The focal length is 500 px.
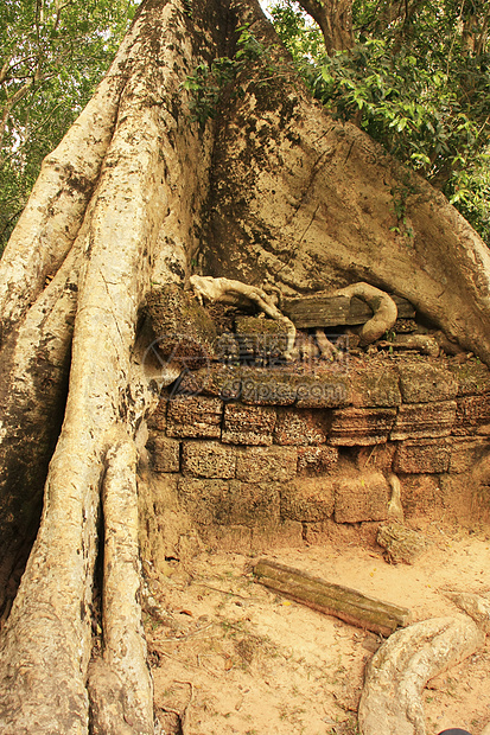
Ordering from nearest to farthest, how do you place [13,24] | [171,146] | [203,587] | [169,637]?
[169,637] → [203,587] → [171,146] → [13,24]

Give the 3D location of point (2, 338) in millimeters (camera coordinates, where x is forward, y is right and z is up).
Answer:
(2877, -1380, 166)

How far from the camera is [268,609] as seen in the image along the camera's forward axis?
9.29 ft

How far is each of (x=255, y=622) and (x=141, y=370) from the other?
156 centimetres

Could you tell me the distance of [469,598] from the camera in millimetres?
2934

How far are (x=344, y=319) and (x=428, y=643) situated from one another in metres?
2.31

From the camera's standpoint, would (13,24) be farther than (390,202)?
Yes

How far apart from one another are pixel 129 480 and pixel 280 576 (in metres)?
1.27

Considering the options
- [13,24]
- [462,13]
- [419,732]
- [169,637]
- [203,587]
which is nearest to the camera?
[419,732]

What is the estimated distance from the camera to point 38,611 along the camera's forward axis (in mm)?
1805

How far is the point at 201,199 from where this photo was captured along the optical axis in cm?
406

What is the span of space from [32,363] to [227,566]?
1723mm

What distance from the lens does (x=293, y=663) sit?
8.13 feet

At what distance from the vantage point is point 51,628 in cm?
177

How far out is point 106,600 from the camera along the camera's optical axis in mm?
1993

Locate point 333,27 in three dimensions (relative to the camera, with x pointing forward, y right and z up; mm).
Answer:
(4355, 768, 2934)

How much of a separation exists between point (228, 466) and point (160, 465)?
443 mm

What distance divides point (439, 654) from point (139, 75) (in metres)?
4.00

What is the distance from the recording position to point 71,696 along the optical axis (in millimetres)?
1645

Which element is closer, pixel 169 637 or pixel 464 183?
pixel 169 637

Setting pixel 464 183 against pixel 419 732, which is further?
pixel 464 183

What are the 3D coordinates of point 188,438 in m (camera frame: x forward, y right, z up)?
(3.32, -0.37, -0.46)

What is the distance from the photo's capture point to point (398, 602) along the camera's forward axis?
294cm
